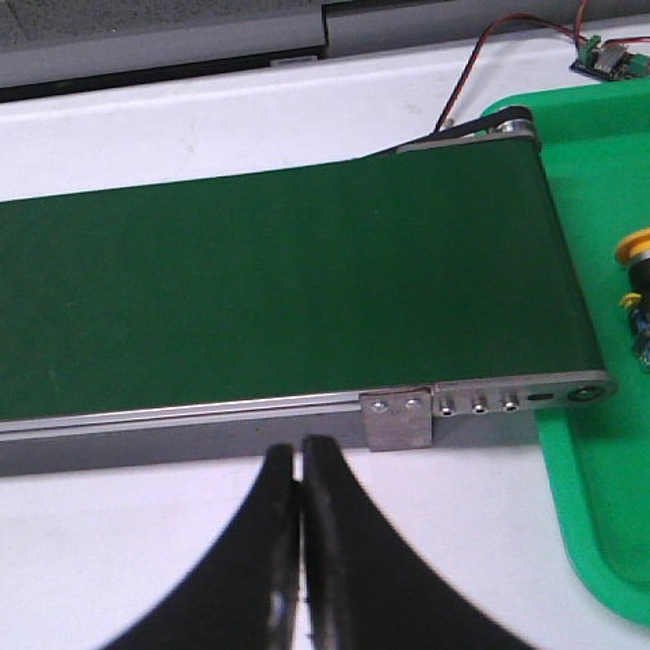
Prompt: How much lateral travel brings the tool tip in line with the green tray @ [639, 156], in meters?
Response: 0.224 meters right

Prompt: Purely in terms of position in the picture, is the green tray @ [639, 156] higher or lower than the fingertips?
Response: higher

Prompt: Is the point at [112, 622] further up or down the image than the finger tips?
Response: down

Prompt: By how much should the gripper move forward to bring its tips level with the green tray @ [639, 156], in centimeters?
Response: approximately 36.2 centimeters

